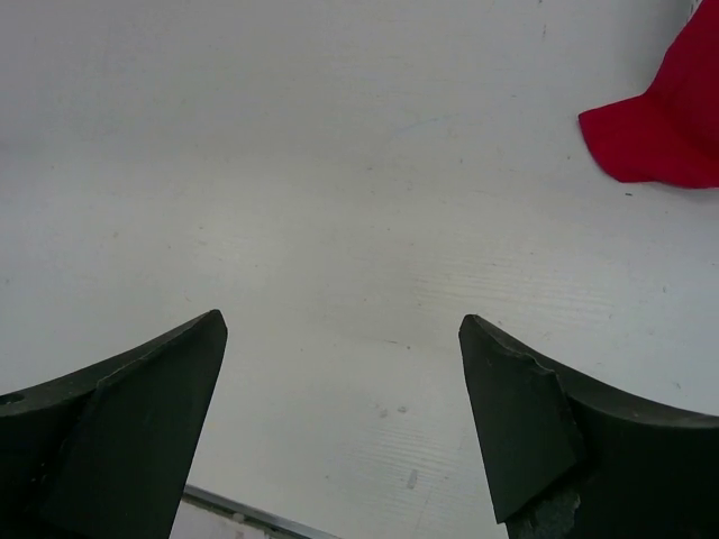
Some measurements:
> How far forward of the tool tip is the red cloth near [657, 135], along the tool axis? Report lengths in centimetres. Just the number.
19.1
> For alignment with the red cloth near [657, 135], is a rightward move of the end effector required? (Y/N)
Y
